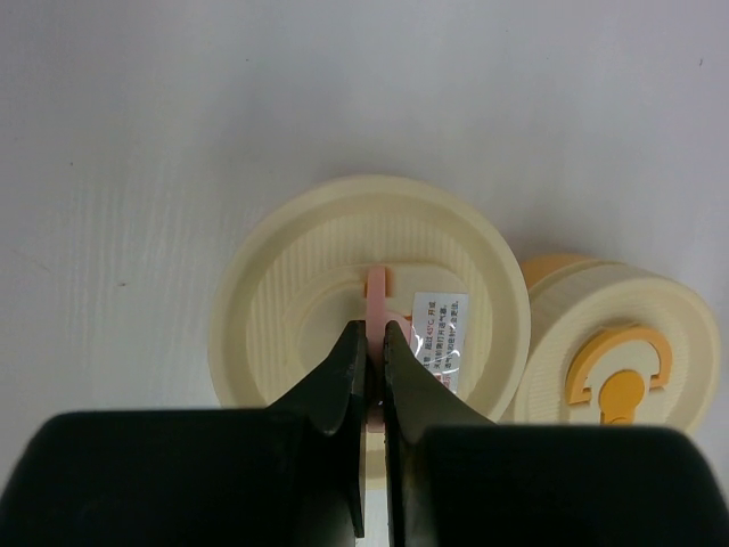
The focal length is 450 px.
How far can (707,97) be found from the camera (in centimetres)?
26.7

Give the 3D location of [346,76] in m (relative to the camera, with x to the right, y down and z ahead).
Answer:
(-0.012, -0.098, 0.221)

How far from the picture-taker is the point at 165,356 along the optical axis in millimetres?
228

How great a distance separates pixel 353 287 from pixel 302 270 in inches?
0.73

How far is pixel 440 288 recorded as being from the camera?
0.503 ft

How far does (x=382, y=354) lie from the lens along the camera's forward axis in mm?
112

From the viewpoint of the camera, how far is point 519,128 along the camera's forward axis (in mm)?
245

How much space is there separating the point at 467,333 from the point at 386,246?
4.3 centimetres

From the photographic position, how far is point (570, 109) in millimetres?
250

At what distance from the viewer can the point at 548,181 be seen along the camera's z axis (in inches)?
10.05

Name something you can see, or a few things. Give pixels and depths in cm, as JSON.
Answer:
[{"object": "cream lid", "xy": [299, 268], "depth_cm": 15.2}]

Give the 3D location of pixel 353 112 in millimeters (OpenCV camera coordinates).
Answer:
(-8, -82, 225)

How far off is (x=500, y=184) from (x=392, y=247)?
123 millimetres

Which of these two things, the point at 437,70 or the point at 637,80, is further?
the point at 637,80

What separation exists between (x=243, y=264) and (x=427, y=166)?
129 millimetres

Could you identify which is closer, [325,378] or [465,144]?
[325,378]

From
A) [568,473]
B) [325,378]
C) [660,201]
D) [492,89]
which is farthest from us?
[660,201]

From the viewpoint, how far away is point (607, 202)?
266 millimetres
